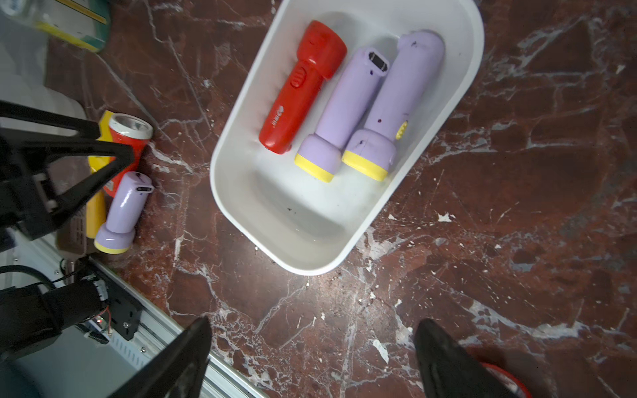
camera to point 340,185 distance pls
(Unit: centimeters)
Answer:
about 25.6 centimeters
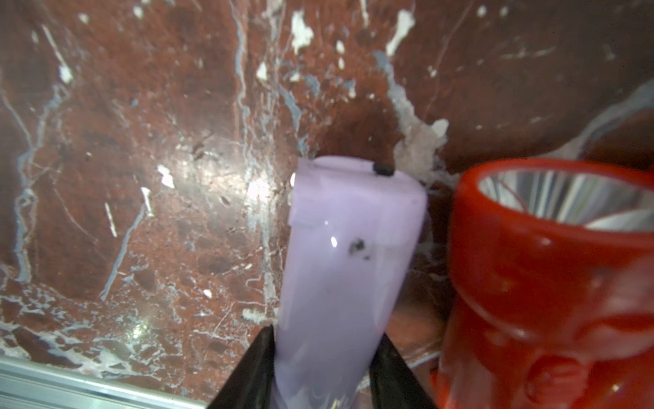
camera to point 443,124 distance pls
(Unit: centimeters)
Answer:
about 7.4 centimeters
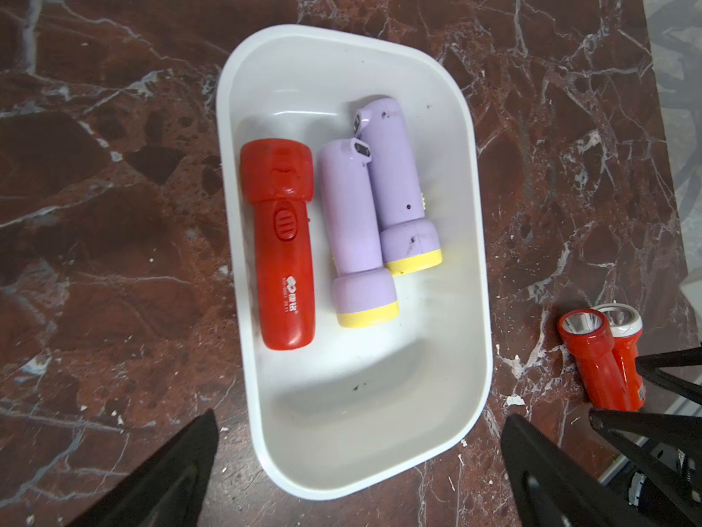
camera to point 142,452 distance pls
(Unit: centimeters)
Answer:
about 18.9 centimeters
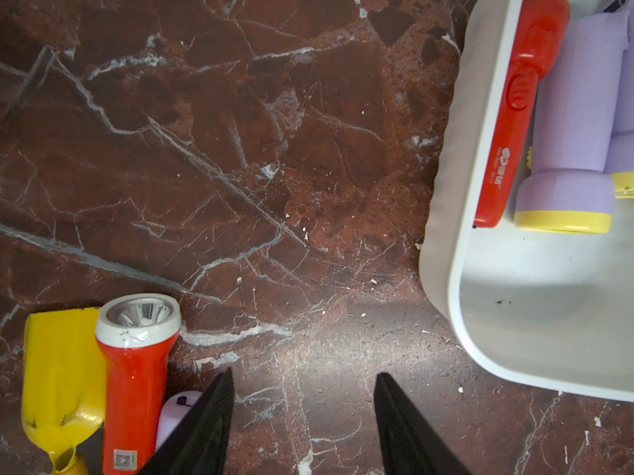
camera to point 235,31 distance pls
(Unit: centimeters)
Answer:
about 18.2 centimeters
